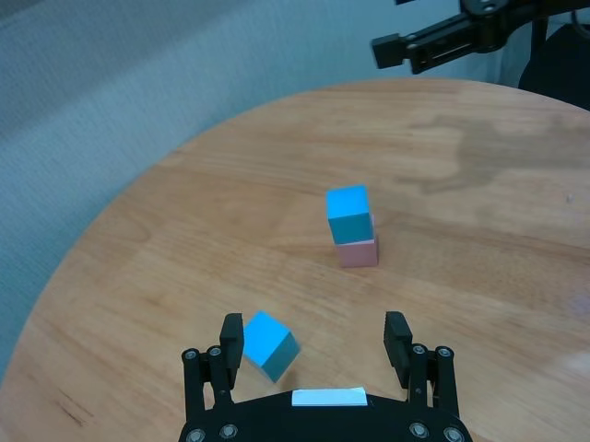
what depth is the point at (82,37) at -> 390 mm
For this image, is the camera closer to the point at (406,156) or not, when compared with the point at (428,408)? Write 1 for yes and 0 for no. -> 0
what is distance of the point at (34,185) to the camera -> 413 mm
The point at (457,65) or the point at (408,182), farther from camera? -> The point at (457,65)
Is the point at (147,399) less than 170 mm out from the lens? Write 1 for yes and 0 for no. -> 0
